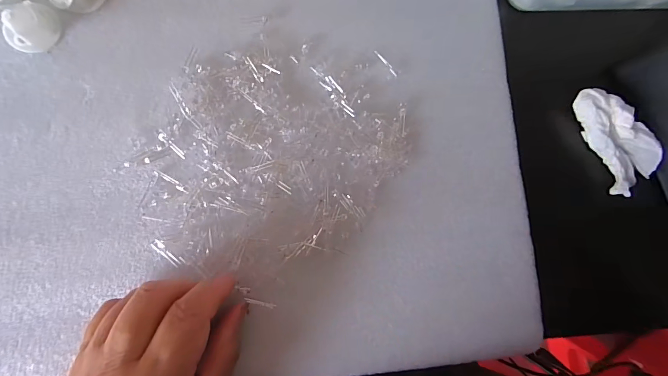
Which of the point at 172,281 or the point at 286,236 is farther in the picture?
the point at 286,236

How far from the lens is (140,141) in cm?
22.3

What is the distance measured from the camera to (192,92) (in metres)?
0.23

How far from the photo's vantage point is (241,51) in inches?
9.30

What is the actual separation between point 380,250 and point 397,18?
0.17 metres

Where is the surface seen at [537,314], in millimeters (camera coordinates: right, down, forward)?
(147, 92, 250)

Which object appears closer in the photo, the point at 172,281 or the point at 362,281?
the point at 172,281

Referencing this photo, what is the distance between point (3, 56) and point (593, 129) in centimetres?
42.1

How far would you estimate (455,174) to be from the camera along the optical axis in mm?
250

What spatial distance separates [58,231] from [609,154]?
398 millimetres

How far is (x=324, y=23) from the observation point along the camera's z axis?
0.810 feet

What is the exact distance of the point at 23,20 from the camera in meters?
0.21

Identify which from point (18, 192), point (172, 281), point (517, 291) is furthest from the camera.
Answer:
point (517, 291)

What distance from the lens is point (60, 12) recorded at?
0.22 metres

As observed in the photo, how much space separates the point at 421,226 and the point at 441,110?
0.09 metres

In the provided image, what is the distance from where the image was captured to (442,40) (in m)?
0.26

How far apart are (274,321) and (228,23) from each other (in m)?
0.21

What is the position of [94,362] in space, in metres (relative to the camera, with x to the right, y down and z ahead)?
(-0.115, 0.084, 0.162)

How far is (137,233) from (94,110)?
0.285 feet

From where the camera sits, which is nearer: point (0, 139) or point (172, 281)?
point (172, 281)

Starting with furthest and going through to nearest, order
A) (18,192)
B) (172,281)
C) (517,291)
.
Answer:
1. (517,291)
2. (18,192)
3. (172,281)

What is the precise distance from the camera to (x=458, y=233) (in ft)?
0.81

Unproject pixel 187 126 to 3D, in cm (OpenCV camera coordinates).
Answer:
(-9.7, -4.0, 22.5)
